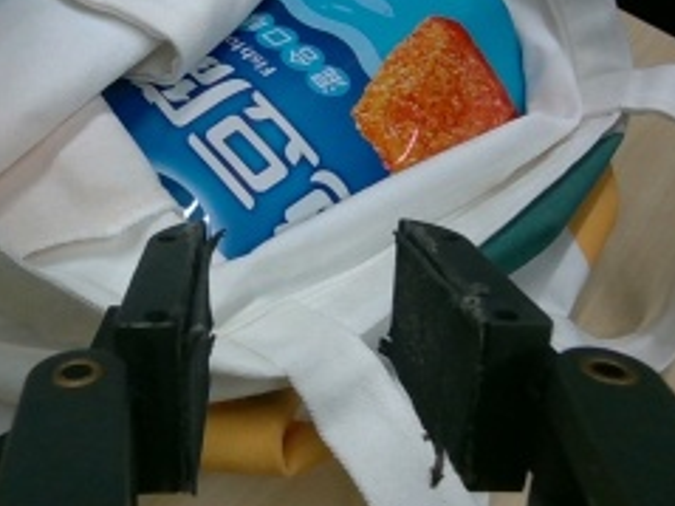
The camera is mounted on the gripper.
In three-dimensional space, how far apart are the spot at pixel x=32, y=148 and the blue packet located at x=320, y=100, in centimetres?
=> about 10.7 cm
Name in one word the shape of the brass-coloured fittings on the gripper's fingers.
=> round
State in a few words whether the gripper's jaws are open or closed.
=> open, holding nothing
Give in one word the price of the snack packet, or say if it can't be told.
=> unknown
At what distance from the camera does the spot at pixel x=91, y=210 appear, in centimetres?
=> about 18.3 cm
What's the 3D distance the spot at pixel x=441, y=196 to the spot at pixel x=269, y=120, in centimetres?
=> about 6.8 cm
